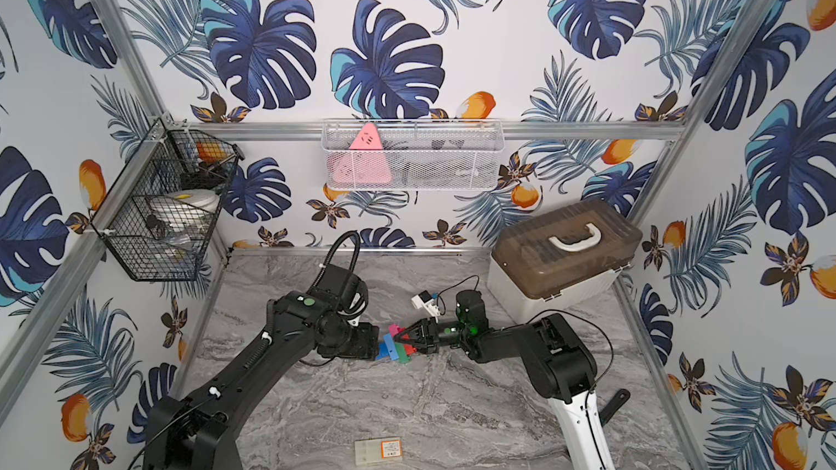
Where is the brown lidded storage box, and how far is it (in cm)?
(587, 241), 96.7 cm
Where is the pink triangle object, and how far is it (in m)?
(366, 161), 0.919 m
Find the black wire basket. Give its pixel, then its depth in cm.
(157, 216), 84.3 cm
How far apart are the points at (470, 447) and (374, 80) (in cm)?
81.0
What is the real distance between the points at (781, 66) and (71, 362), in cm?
134.7
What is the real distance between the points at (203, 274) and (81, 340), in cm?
48.3
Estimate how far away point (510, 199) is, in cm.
113.5
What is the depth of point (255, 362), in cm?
50.7
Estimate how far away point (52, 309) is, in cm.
61.2
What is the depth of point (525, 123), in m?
0.96
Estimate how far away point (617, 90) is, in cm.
90.1
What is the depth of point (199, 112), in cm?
93.3
